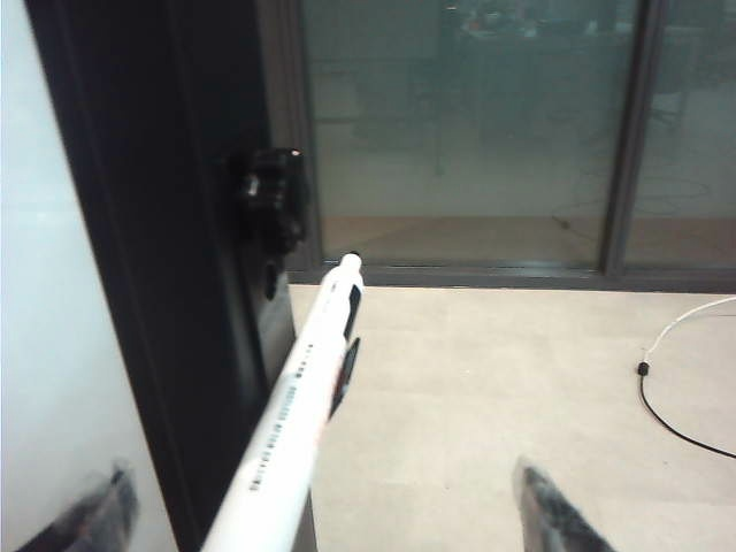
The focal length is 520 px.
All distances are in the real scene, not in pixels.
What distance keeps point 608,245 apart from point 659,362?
403mm

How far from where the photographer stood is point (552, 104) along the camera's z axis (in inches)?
60.52

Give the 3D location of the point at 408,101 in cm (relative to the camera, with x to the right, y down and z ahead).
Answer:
(10.3, -52.0, 157.9)

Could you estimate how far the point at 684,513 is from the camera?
1.040m

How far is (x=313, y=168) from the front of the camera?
1699mm

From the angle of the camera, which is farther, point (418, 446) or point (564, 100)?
point (564, 100)

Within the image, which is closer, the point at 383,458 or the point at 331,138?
the point at 383,458

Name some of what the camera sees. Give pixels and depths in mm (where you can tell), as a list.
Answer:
- pen (300, 403): 117 mm
- whiteboard (52, 299)

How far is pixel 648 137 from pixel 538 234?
0.418 m

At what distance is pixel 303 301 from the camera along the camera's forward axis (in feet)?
5.753

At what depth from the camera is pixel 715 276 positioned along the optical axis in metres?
1.743

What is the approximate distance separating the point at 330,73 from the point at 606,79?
2.605ft

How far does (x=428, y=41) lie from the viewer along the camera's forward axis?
4.910 ft

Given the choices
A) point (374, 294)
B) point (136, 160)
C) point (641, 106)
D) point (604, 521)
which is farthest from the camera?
point (374, 294)

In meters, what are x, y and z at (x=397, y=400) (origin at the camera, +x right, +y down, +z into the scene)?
(0.057, 0.319, 1.319)

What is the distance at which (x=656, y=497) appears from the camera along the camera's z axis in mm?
1074

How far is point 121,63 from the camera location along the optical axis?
0.084m

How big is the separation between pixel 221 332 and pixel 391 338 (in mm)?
1472
